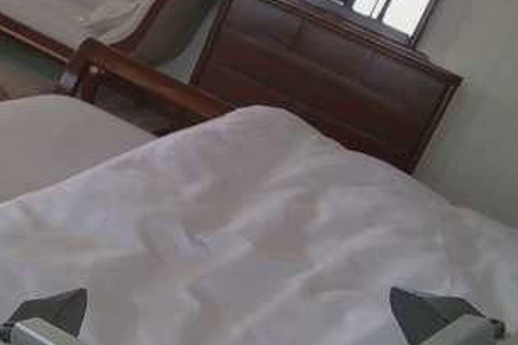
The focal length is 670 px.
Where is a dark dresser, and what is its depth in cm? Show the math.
Position in the image: (278, 51)
Opposite edges: (212, 31), (438, 121)
Size in the image = sqrt((438 - 212)^2 + (121 - 31)^2) = 243 px
Real size: about 110.4 cm
Distance = focal length * real size / size in the image = 670 * 110.4 / 243 = 304.4 cm
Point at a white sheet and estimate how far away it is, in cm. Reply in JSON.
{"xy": [241, 237], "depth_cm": 77.8}
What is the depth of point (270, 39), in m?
3.08
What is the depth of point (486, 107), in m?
3.31
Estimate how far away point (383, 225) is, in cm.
109.0
